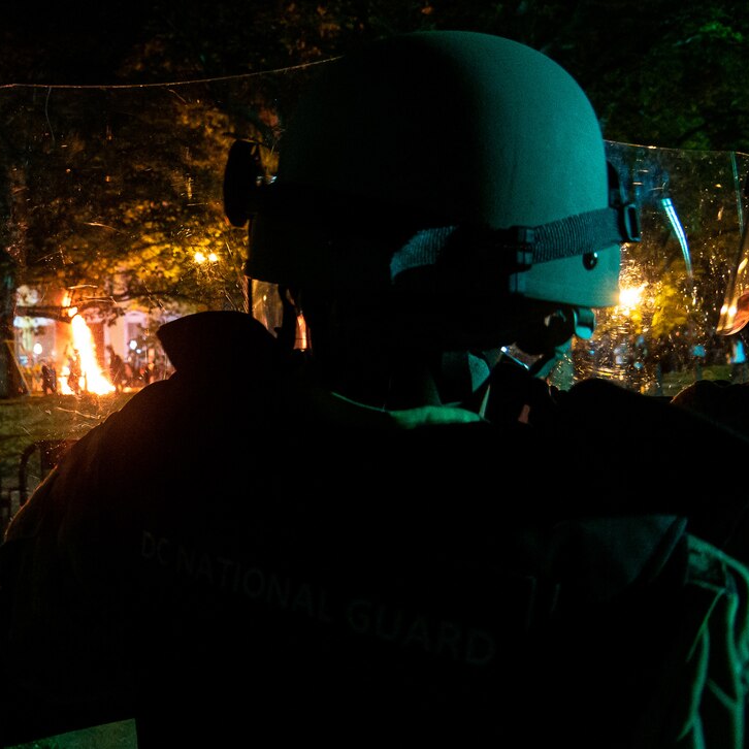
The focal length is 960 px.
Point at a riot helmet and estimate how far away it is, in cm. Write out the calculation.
Location: (440, 190)
Opposite edges: (231, 163), (636, 220)
Span in pixels = sqrt((636 - 231)^2 + (220 - 163)^2) = 409 px
True span ≈ 26.8 cm
Depth = focal length * true span / span in pixels = 960 * 26.8 / 409 = 62.9 cm
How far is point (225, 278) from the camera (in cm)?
100.1
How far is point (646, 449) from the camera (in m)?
0.523
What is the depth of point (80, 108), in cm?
102.7
